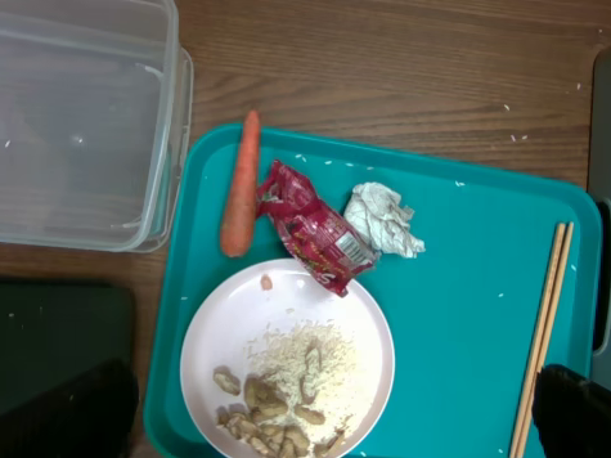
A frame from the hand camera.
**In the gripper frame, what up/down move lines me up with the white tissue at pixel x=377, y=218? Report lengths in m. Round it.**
down by 0.08 metres

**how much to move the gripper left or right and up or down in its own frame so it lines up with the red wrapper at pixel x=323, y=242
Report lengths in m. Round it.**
left by 0.01 metres, down by 0.10 metres

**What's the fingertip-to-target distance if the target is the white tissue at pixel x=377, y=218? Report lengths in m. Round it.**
0.27 metres

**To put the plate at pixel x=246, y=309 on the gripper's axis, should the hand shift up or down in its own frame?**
down

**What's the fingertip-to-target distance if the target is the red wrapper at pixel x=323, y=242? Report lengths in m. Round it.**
0.28 metres

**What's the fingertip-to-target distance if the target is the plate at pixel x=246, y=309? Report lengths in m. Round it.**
0.29 metres

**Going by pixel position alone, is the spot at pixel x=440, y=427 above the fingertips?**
no

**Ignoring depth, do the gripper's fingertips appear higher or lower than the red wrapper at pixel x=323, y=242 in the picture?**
lower

